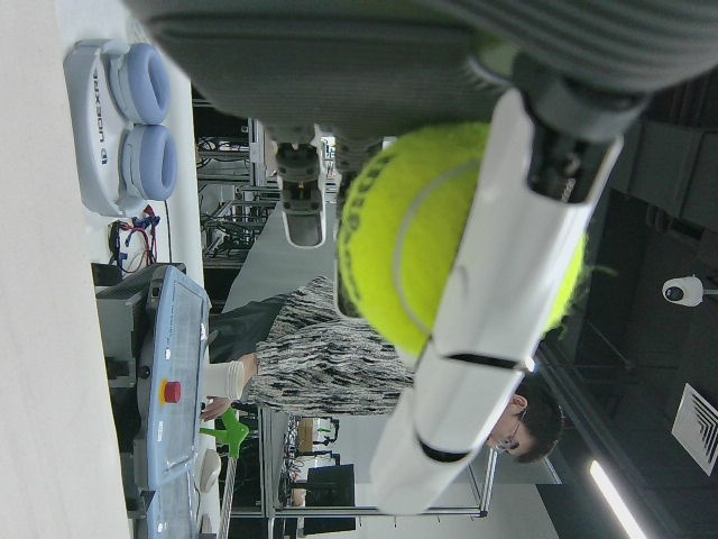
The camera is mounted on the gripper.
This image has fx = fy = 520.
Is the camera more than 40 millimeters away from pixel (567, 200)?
Yes.
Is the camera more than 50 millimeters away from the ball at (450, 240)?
Yes.
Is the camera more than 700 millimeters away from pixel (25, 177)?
No.
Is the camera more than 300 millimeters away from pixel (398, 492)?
No.
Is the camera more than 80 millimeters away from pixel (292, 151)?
Yes.
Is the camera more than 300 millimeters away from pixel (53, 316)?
Yes.
